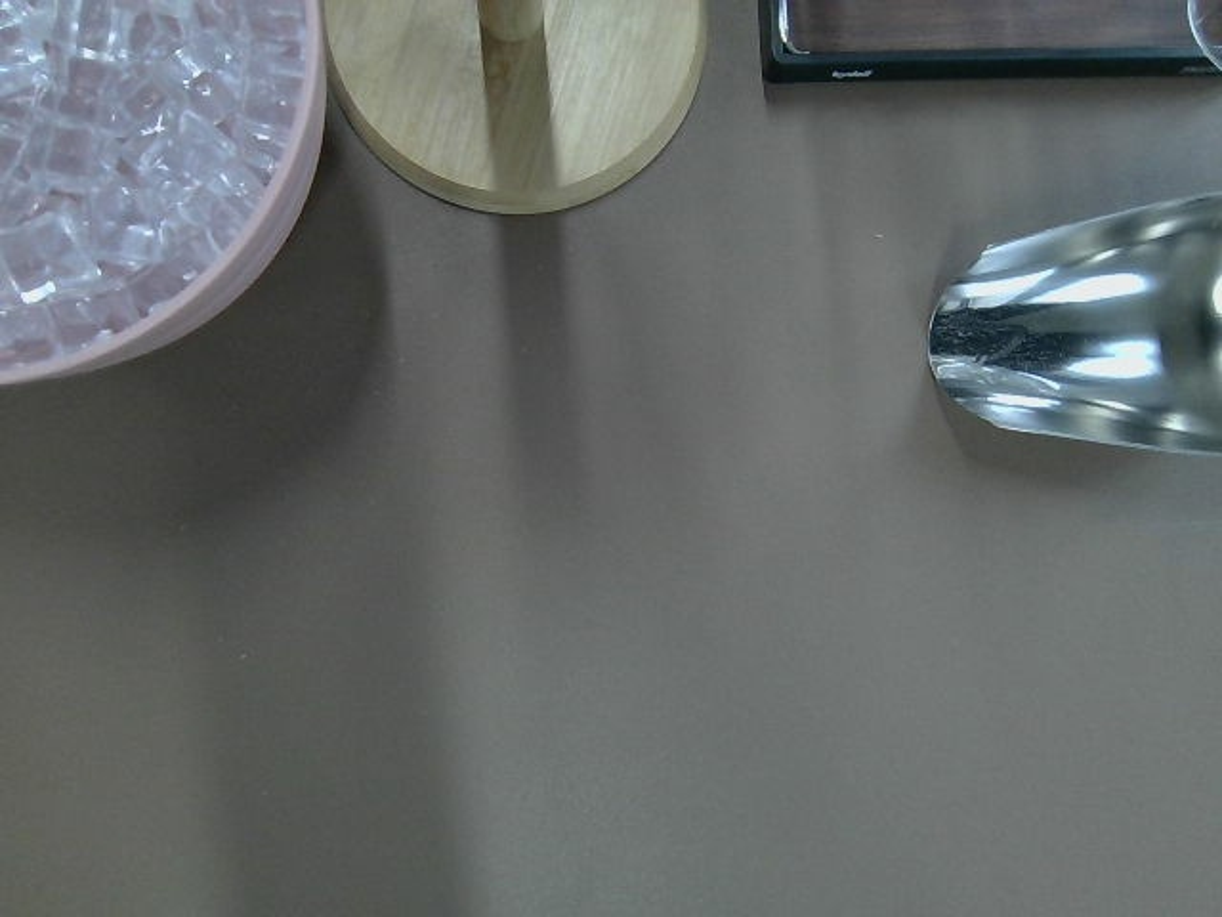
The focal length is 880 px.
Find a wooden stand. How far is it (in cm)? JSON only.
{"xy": [510, 106], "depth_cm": 34.0}
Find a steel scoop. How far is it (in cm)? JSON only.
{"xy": [1079, 333], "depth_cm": 33.9}
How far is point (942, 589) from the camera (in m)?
0.355
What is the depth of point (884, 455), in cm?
35.5
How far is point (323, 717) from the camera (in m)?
0.339
